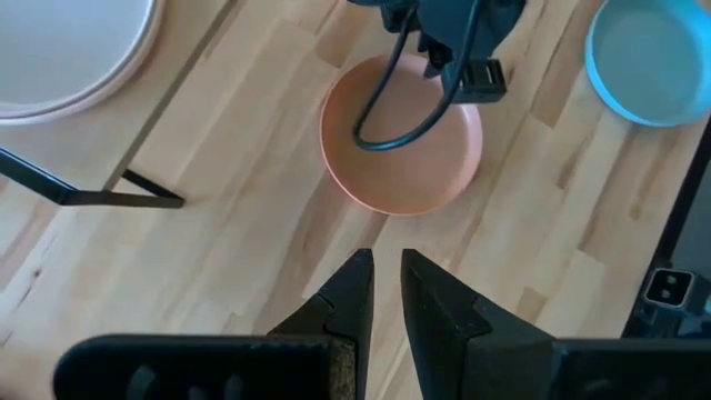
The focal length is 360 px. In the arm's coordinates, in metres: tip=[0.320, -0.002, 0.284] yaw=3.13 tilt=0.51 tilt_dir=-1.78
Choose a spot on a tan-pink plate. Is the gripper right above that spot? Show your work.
Tan-pink plate: at (403, 181)
Where the gripper would land: (339, 259)
Error right in the picture ≈ 0.074 m
Error up in the picture ≈ 0.089 m
Picture right, in the arm's axes = (cos(yaw), sin(yaw)) = (cos(3.13), sin(3.13)) = (-1.000, 0.012)
Picture up, in the arm's axes = (-sin(yaw), cos(yaw)) = (-0.012, -1.000)
Move = error right × picture right + error up × picture up = 0.074 × (-1.000, 0.012) + 0.089 × (-0.012, -1.000) = (-0.075, -0.088) m
New position = tip + move = (0.320, -0.002) + (-0.075, -0.088) = (0.245, -0.090) m
Distance to move = √((-0.075)² + (-0.088)²) = 0.116 m
Lined up (within 0.02 m)? 0.116 ≥ 0.02, so no
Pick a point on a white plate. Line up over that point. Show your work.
White plate: at (74, 42)
Where the gripper would land: (339, 259)
Error right in the picture ≈ -0.194 m
Error up in the picture ≈ 0.151 m
Picture right, in the arm's axes = (cos(yaw), sin(yaw)) = (cos(3.13), sin(3.13)) = (-1.000, 0.012)
Picture up, in the arm's axes = (-sin(yaw), cos(yaw)) = (-0.012, -1.000)
Move = error right × picture right + error up × picture up = -0.194 × (-1.000, 0.012) + 0.151 × (-0.012, -1.000) = (0.192, -0.153) m
New position = tip + move = (0.320, -0.002) + (0.192, -0.153) = (0.512, -0.155) m
Distance to move = √(0.192² + (-0.153)²) = 0.246 m
Lined up already (within 0.02 m)? 0.246 ≥ 0.02, so no
